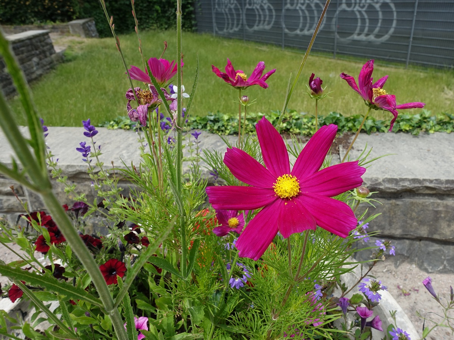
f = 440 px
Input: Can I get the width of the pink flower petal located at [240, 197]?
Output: about 0.012 m
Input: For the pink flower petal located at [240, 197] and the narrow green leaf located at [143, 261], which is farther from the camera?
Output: the pink flower petal
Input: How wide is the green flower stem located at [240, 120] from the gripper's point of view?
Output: about 0.002 m
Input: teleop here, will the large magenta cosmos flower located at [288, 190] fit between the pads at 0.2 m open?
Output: yes
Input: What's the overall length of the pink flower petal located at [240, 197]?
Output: about 0.036 m
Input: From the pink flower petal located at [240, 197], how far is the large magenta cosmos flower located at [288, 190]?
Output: about 0.027 m
